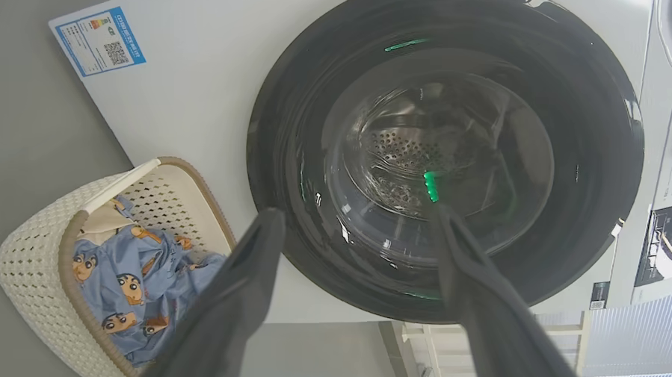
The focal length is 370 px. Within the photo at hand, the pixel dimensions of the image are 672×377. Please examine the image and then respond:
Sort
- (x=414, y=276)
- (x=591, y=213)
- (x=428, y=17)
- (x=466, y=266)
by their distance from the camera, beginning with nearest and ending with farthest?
(x=466, y=266) < (x=428, y=17) < (x=591, y=213) < (x=414, y=276)

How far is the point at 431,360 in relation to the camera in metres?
1.734

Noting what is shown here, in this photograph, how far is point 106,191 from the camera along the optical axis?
1.278 ft

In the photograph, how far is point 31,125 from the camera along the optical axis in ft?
1.517

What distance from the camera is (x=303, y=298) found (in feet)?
2.232

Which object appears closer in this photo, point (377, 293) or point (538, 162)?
point (538, 162)

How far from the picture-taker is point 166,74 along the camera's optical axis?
466 mm

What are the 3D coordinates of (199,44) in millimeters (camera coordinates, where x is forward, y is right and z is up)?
(432, -160, 169)

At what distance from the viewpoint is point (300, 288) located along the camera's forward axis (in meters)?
0.667

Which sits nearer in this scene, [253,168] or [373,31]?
[373,31]

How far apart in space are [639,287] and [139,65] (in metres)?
0.761

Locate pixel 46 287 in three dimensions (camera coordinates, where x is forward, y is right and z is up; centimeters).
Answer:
(38.2, -28.0, -9.5)

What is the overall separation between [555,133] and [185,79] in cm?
45.2

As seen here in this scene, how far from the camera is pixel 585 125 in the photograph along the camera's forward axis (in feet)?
1.237

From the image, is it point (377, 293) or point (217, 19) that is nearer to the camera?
point (217, 19)

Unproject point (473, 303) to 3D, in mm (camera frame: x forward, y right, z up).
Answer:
(82, 30, -25)

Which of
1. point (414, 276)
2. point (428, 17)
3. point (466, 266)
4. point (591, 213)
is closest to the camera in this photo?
point (466, 266)

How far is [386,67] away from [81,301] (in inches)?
14.86

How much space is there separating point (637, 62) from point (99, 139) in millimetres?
686

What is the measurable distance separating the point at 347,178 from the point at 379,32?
234 mm

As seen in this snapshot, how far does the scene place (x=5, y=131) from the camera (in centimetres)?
43.6

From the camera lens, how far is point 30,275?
38.8cm

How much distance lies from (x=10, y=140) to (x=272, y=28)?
330 millimetres
